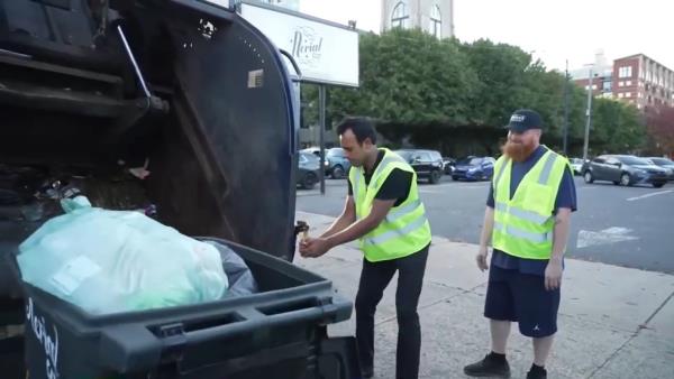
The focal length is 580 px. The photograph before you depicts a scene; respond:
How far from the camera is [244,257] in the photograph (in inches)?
81.0

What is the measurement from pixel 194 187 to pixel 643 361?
2956mm

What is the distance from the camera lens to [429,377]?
3.34m

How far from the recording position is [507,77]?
3478 cm

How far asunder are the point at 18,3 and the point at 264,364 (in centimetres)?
247

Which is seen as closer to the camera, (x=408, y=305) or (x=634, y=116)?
(x=408, y=305)

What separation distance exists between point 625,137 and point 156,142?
5574 cm

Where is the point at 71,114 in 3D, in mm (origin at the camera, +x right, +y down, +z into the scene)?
(-1487, -418, 3246)

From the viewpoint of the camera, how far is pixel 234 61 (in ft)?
10.0

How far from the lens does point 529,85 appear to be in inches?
1406

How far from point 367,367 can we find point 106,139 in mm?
2057

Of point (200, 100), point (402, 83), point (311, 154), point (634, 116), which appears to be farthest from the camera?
point (634, 116)

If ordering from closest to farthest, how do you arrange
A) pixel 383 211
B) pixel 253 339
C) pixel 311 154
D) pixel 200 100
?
pixel 253 339, pixel 383 211, pixel 200 100, pixel 311 154

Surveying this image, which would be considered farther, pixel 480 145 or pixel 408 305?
pixel 480 145

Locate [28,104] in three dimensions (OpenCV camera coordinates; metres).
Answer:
(-1.58, -0.43, 2.97)

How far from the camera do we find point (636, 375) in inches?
134

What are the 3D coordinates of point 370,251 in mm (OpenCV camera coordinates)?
(170, 321, 2982)

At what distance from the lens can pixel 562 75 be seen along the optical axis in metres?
40.6

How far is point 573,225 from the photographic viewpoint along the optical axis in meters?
9.86

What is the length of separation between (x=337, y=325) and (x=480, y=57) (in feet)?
109

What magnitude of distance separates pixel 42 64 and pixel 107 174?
848 millimetres

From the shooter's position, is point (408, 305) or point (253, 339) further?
point (408, 305)

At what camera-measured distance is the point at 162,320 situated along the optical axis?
1.33 m
